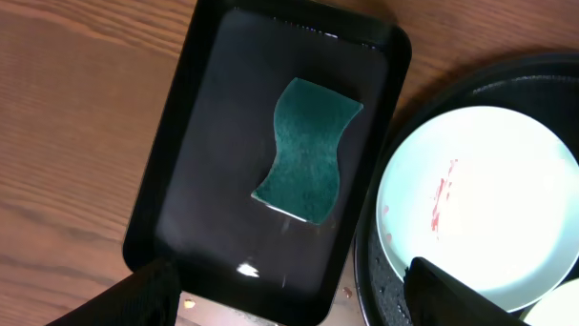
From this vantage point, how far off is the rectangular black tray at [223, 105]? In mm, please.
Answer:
302 mm
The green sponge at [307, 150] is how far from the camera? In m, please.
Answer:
0.269 m
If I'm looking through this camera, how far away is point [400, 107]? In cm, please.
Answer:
29.5 cm
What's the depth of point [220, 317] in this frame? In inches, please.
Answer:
12.0 in
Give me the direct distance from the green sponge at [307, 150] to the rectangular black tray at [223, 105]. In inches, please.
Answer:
3.8 in
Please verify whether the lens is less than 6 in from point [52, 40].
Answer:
no
